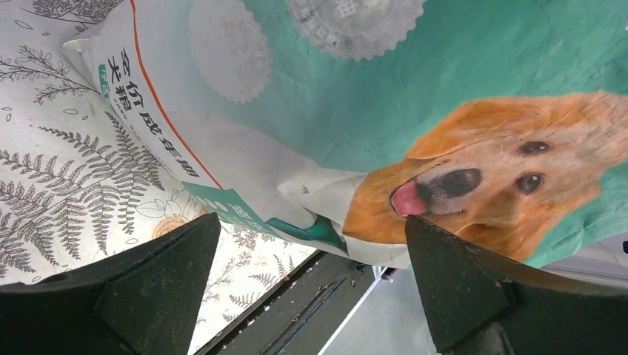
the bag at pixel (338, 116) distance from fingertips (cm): 5.5
